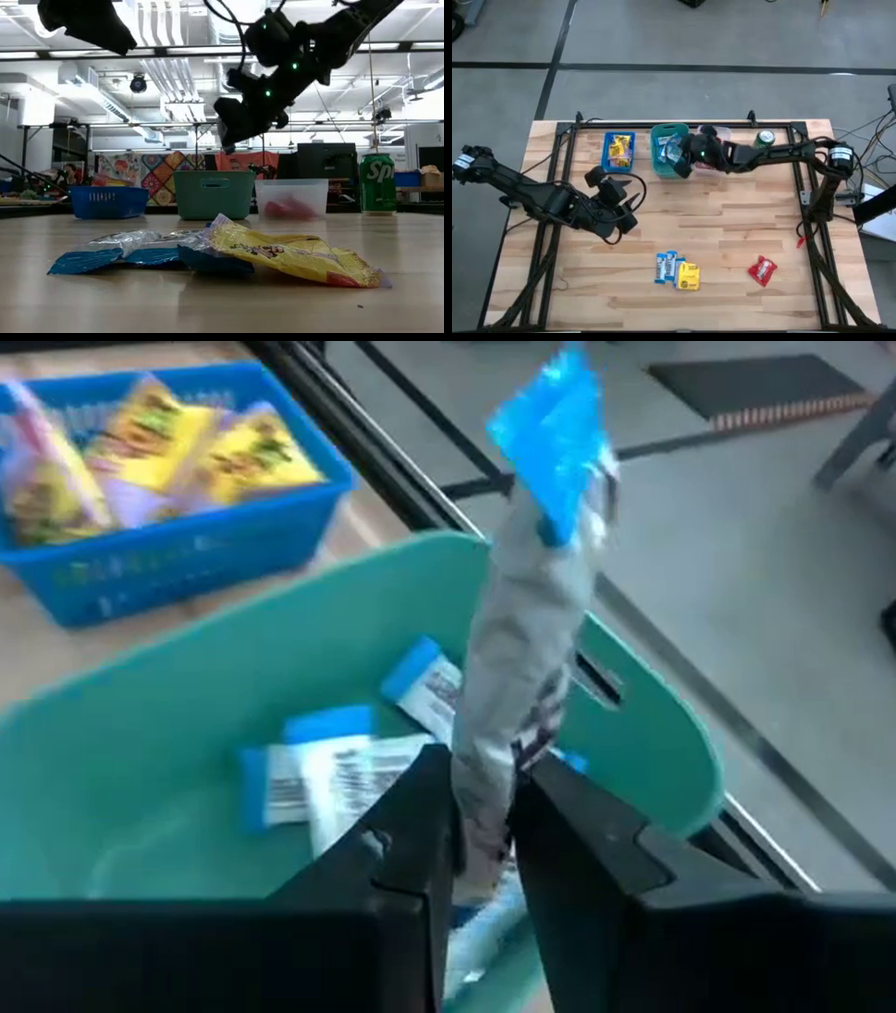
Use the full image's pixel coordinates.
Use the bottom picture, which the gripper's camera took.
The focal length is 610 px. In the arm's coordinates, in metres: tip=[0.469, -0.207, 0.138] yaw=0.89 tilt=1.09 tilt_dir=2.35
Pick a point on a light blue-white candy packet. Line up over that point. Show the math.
Light blue-white candy packet: pixel (525, 639)
Spot straight below the gripper: (495, 777)
Offset right in the image ≈ -0.009 m, after correcting for the viewing angle (in raw pixels, the point is right of the landing spot)
Offset up in the image ≈ -0.007 m, after correcting for the viewing angle (in raw pixels, the point is above the landing spot)
Image right, in the arm's axes = (cos(yaw), sin(yaw)) = (cos(0.89), sin(0.89)) = (0.629, 0.777)
Image up, in the arm's axes = (-sin(yaw), cos(yaw)) = (-0.777, 0.629)
Move = offset right × image right + offset up × image up = -0.009 × (0.629, 0.777) + (-0.007) × (-0.777, 0.629) = (0.000, -0.011) m
Goal = tip + move = (0.469, -0.207) + (0.000, -0.011) = (0.469, -0.218) m
Distance to move = √(0.000² + (-0.011)²) = 0.011 m
Lined up before the move (within 0.02 m)? 0.011 < 0.02, so yes
